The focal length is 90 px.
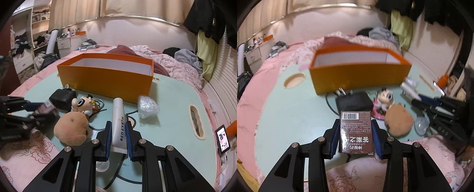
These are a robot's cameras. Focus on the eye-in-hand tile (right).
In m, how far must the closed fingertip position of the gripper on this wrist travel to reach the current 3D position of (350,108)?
0.022

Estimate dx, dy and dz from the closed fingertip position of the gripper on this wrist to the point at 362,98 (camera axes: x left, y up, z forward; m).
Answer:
(-0.014, 0.036, 0.023)

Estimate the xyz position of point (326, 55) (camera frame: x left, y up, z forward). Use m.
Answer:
(0.083, 0.129, 0.241)

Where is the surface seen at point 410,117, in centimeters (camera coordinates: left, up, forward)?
(-9.1, -3.1, 12.6)

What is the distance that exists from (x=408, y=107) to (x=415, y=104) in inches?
0.95

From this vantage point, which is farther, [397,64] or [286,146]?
[397,64]

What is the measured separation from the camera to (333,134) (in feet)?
0.266

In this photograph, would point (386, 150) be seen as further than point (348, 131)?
No

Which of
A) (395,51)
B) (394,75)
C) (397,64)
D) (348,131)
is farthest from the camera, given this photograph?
(395,51)

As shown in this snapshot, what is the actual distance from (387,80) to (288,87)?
272 millimetres

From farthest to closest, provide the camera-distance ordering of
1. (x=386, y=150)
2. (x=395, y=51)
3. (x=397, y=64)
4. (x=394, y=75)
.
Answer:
(x=395, y=51)
(x=394, y=75)
(x=397, y=64)
(x=386, y=150)

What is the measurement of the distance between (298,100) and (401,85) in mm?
235

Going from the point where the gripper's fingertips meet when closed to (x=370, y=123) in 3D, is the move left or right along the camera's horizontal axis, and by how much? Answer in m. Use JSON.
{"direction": "right", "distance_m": 0.020}

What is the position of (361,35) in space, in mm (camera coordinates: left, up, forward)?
(-90, 864, 1018)

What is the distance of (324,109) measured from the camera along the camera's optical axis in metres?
0.167

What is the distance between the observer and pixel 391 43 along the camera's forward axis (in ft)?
2.951

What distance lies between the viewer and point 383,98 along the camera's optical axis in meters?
0.152

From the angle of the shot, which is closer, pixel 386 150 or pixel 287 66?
pixel 386 150

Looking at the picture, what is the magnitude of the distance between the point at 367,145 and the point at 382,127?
0.220 ft

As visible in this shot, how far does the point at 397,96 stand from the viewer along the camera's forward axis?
20.2 centimetres

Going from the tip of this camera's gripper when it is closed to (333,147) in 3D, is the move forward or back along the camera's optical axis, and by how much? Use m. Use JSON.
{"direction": "back", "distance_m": 0.060}

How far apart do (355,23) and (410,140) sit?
1.456 m

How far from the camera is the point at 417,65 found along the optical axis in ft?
2.409

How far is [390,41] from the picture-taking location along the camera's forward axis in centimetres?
91.3

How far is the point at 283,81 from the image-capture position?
227 millimetres

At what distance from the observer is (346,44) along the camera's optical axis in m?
0.353
